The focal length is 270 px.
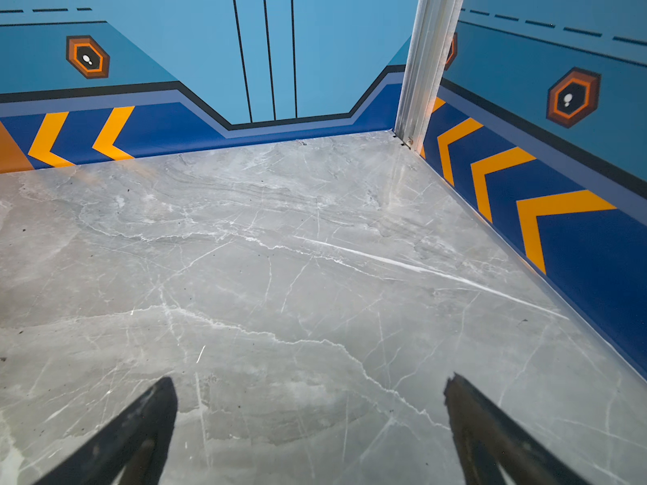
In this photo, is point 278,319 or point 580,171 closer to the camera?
point 278,319

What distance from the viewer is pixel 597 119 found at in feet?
0.768

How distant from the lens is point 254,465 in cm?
16.4

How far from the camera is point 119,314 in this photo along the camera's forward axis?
8.96 inches

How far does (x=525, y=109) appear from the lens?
28.9 centimetres

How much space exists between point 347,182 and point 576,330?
0.278 m

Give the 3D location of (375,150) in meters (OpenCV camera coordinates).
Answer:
(0.086, -0.143, 0.453)

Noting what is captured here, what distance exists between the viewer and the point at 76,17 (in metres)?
0.305

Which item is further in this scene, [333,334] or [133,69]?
[133,69]

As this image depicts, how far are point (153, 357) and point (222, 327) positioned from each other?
2.09 inches

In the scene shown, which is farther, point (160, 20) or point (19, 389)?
point (160, 20)

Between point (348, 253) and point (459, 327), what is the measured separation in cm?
11.6

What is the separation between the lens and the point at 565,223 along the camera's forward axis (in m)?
0.268

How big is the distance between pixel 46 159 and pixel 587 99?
0.642 metres

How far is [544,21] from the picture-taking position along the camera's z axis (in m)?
0.260

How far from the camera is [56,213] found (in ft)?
1.031

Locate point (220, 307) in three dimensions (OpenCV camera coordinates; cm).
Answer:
(-9.1, 5.3, 23.6)

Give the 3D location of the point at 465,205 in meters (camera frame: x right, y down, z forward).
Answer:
(0.188, -0.046, 0.367)

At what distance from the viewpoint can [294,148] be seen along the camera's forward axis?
1.470 feet

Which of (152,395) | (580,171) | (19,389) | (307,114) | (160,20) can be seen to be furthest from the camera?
(307,114)

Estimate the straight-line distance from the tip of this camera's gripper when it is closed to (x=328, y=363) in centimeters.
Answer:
11.6

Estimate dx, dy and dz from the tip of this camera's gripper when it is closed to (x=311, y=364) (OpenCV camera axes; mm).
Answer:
(-7, 36, 110)

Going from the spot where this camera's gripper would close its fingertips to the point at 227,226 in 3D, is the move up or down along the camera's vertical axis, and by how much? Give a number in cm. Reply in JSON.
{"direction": "up", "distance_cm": 6.7}

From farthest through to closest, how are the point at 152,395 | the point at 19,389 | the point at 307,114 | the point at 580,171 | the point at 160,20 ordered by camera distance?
1. the point at 307,114
2. the point at 160,20
3. the point at 580,171
4. the point at 19,389
5. the point at 152,395

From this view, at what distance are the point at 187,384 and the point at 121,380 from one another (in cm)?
4.8

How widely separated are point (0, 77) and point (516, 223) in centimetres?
63.5

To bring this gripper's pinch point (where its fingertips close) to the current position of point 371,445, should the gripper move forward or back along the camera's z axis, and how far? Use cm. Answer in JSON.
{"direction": "forward", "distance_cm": 7.7}
